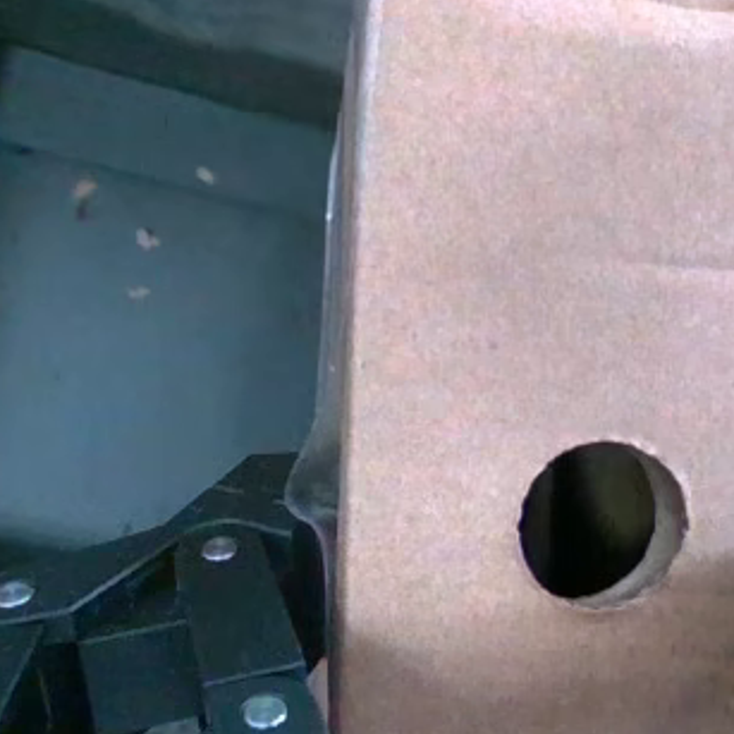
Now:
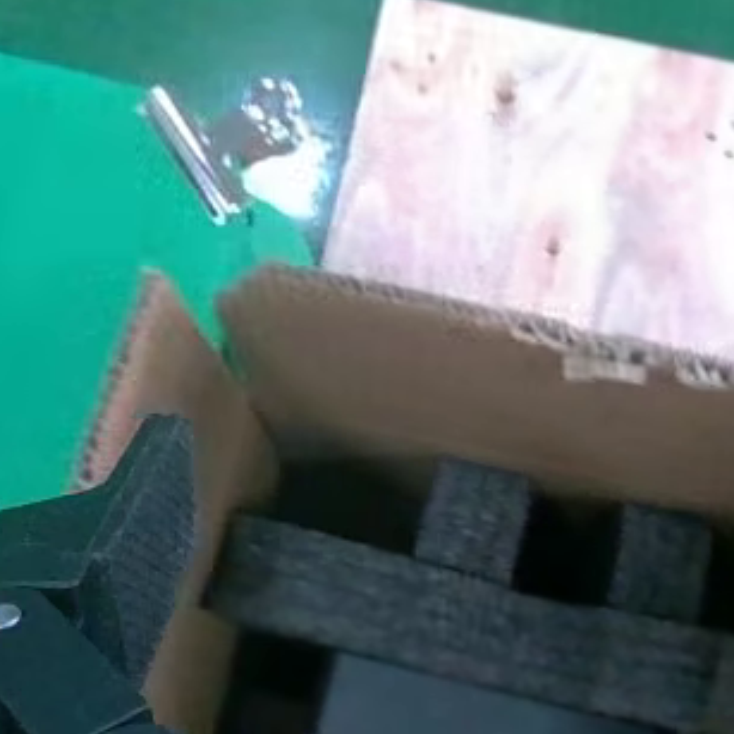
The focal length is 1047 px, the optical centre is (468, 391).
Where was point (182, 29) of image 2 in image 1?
out of view
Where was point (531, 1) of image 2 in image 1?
out of view
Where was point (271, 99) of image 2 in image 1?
out of view
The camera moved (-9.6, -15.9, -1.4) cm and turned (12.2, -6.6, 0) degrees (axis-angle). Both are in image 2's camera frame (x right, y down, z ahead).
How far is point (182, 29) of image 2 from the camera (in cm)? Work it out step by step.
Same point in image 1: out of view, so can't triangulate
Depth ≈ 53.3 cm
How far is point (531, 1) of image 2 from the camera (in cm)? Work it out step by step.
Same point in image 1: out of view, so can't triangulate
Depth ≈ 54.7 cm
